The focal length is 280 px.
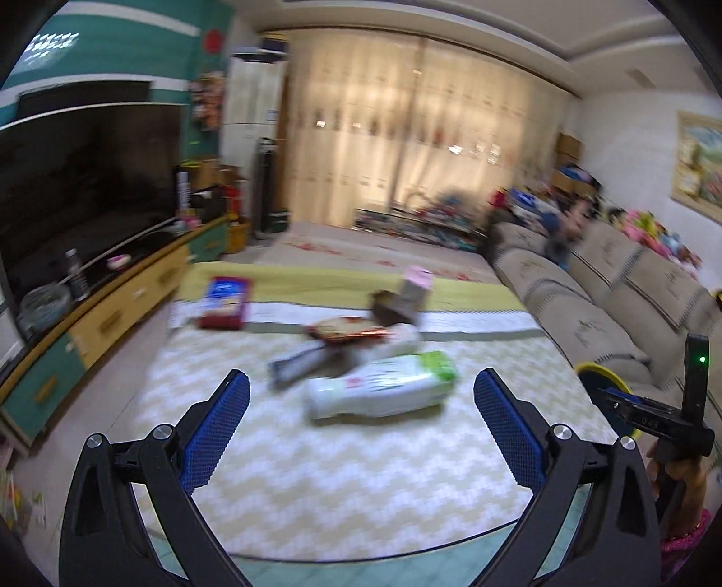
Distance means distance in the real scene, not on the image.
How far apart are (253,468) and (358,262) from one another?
1.757 metres

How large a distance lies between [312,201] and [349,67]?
1521mm

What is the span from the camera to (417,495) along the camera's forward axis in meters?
0.197

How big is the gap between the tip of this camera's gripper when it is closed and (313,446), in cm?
14.8

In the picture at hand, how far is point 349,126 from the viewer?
7.899 ft

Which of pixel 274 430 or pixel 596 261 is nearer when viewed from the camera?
pixel 274 430

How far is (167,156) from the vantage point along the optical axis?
1352mm

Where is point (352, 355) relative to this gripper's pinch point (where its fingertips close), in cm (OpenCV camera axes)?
(-0.7, 3.1, 18.5)

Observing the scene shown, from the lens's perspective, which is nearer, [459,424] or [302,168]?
[459,424]

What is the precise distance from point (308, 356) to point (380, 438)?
114 millimetres

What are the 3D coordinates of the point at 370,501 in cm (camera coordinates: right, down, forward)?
(1.0, 17.2, 18.9)

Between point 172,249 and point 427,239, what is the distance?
2096 millimetres

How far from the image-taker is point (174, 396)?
236mm

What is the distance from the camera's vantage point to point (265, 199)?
2.268 meters

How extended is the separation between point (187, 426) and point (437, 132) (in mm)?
2975

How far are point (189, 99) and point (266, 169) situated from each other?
0.974 metres

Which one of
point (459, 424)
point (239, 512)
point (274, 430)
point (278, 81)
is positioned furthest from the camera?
point (278, 81)

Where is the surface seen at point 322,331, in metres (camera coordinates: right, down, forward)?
(-0.043, 0.040, 0.333)

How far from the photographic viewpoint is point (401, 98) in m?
2.215

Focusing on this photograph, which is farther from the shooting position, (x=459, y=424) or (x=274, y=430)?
(x=459, y=424)

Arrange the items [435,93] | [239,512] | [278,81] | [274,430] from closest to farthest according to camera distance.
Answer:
[239,512] < [274,430] < [278,81] < [435,93]

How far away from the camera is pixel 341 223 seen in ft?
9.485

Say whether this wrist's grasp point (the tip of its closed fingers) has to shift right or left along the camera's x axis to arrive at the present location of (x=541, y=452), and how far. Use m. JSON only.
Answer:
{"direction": "right", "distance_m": 0.053}

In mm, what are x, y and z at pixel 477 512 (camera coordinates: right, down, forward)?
(108, 194, 179)

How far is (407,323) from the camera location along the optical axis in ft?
1.234

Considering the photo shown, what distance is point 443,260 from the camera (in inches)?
86.29

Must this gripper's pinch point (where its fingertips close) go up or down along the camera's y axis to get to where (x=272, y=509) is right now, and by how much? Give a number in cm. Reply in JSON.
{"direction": "down", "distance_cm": 13.5}
